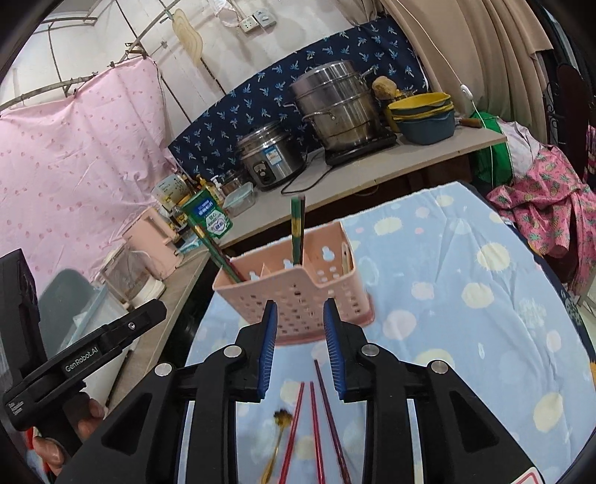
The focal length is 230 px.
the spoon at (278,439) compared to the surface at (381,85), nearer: the spoon at (278,439)
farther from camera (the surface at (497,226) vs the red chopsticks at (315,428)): the surface at (497,226)
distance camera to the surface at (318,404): 0.251m
